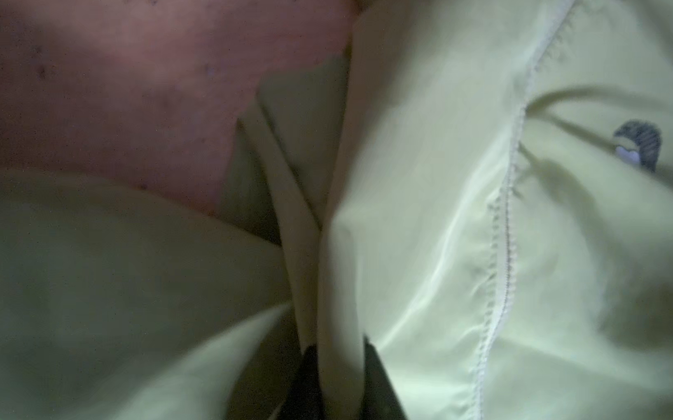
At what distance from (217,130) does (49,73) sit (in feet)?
0.221

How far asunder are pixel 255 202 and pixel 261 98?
0.160ft

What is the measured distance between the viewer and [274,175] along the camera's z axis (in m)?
0.127

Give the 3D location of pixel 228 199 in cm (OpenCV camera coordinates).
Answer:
(-5.2, -0.5, 13.5)

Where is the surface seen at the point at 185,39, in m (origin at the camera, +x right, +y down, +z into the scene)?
(-0.071, -0.075, 0.129)

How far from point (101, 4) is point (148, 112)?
0.045 meters

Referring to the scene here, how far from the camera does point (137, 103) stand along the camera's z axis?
0.125 m

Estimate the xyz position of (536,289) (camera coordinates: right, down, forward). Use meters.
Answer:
(0.088, 0.033, 0.122)

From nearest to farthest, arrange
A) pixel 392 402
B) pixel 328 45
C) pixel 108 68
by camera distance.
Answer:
pixel 392 402
pixel 108 68
pixel 328 45

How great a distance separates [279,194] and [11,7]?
128mm

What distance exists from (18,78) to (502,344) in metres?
0.230

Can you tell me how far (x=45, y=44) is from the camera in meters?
0.116

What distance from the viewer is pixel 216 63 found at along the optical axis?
13.3 centimetres

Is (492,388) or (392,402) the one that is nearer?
(392,402)

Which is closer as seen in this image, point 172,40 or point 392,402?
point 392,402

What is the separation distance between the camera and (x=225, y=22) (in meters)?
0.133

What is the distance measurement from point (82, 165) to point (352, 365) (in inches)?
5.34

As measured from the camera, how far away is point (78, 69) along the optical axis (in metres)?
0.119

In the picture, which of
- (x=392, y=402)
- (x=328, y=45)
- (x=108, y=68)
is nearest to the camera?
(x=392, y=402)

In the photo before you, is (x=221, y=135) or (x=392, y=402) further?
(x=221, y=135)

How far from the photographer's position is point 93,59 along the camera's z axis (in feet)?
0.394

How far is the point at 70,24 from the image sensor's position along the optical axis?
117 mm

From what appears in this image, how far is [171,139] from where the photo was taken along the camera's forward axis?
130 millimetres
